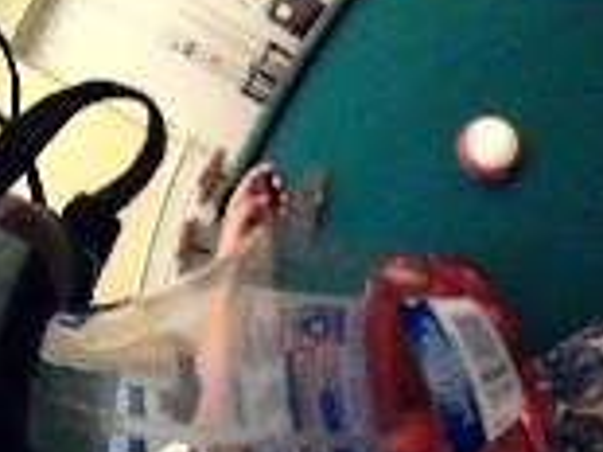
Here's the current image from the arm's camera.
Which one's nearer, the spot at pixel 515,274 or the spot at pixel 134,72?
spot at pixel 515,274
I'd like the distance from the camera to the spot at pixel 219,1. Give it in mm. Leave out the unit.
2036
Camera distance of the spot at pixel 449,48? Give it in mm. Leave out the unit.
344
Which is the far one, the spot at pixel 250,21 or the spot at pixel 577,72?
spot at pixel 250,21
